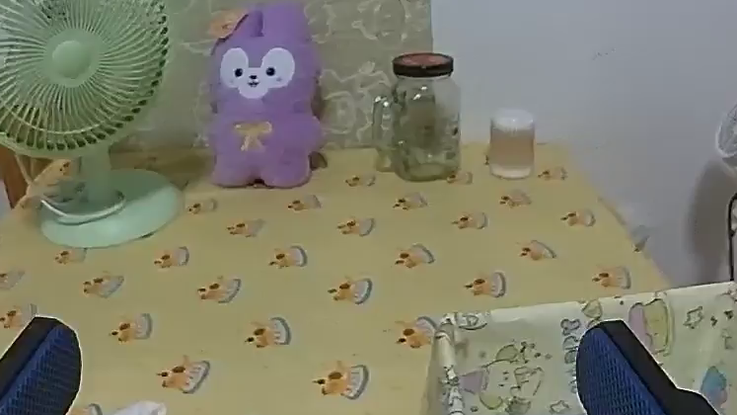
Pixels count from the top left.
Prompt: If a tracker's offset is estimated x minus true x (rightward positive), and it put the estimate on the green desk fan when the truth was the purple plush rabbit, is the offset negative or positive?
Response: Negative

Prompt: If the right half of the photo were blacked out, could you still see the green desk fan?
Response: Yes

